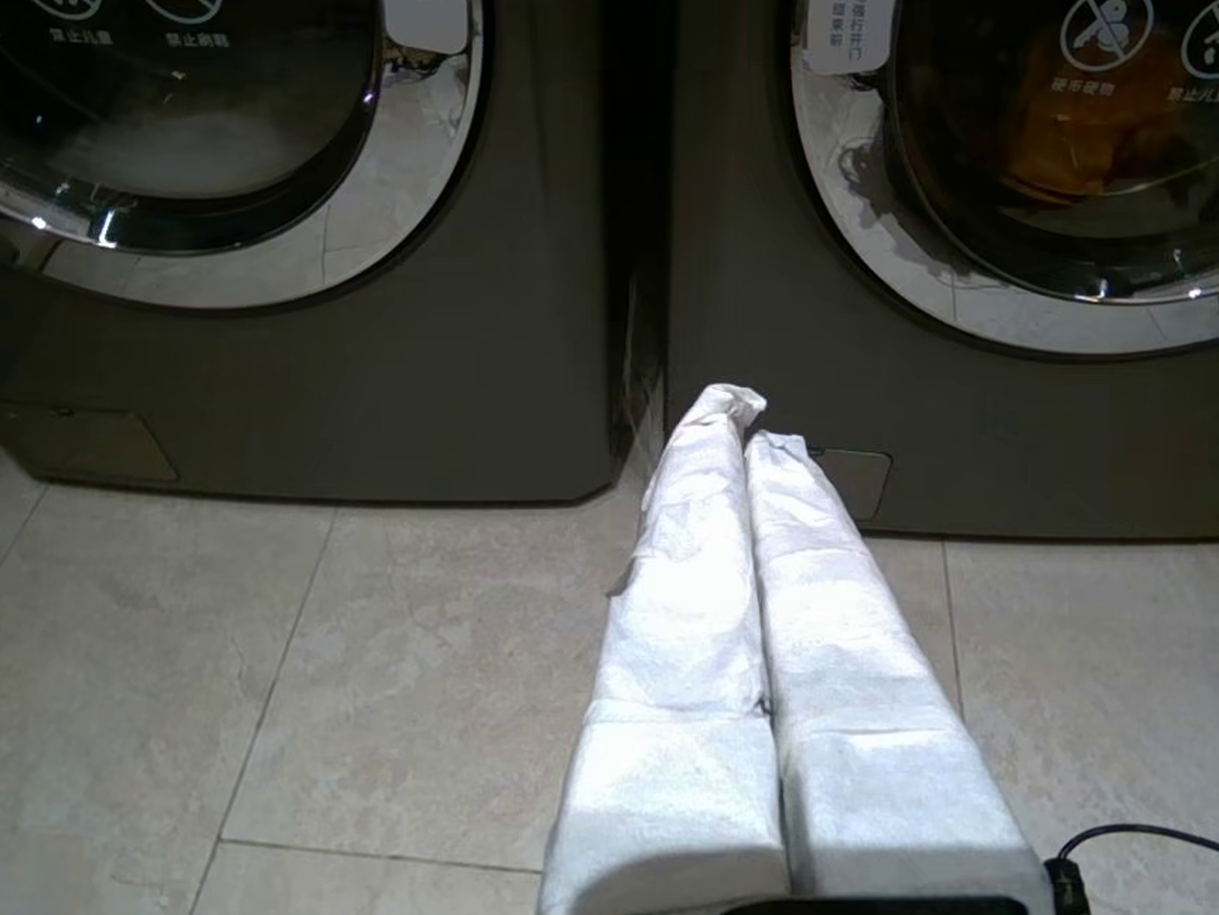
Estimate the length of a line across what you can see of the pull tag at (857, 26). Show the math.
True span ≈ 5.4 cm
Opposite edges: (806, 26), (891, 26)
Span in the image = 891 - 806 = 85 px
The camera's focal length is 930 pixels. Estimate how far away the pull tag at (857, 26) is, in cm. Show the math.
Distance = focal length * true span / span in the image = 930 * 5.4 / 85 = 59.1 cm
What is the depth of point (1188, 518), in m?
1.01
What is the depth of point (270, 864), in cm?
87.0
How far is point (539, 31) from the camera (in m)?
0.64
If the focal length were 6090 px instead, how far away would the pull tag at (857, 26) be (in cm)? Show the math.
Distance = focal length * true span / span in the image = 6090 * 5.4 / 85 = 386.9 cm
